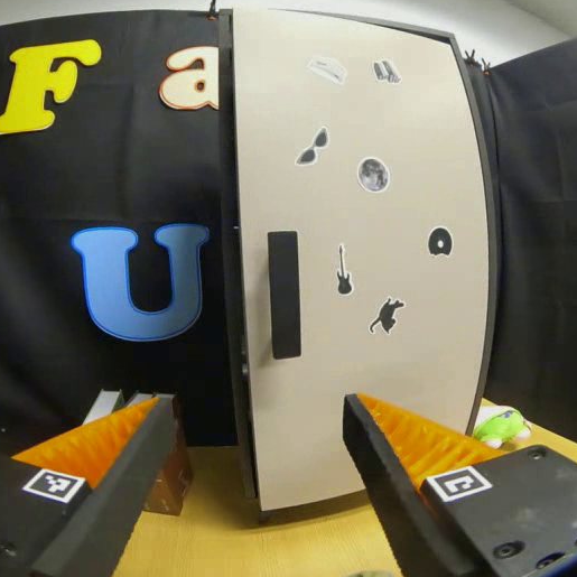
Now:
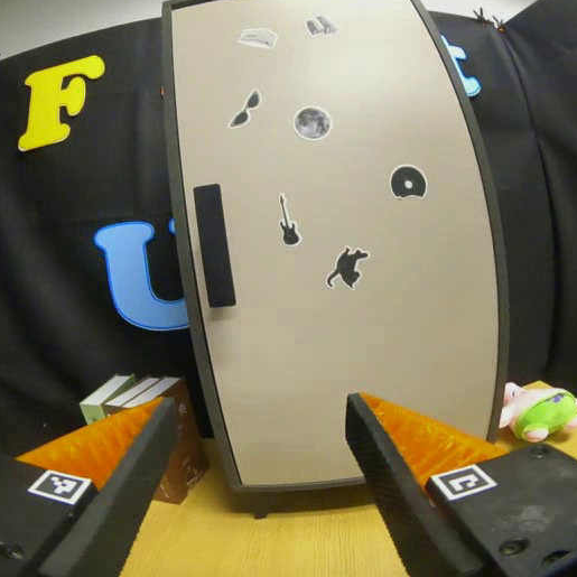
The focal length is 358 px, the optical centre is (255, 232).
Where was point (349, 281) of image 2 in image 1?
[386, 328]
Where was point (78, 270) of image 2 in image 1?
[50, 271]
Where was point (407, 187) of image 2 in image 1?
[439, 246]
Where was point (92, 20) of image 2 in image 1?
[90, 1]
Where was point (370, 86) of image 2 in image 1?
[422, 147]
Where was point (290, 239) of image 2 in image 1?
[344, 288]
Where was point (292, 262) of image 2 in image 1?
[343, 310]
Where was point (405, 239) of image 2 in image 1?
[432, 292]
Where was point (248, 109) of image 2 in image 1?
[315, 147]
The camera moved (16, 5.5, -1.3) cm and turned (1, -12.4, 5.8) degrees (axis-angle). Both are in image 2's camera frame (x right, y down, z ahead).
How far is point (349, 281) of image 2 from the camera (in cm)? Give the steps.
Same point in image 1: (386, 328)
Lens distortion: too large to triangulate
Depth by eye: about 39.3 cm
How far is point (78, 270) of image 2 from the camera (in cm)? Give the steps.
Same point in image 1: (50, 271)
Lens distortion: too large to triangulate
Depth by eye: about 85.9 cm
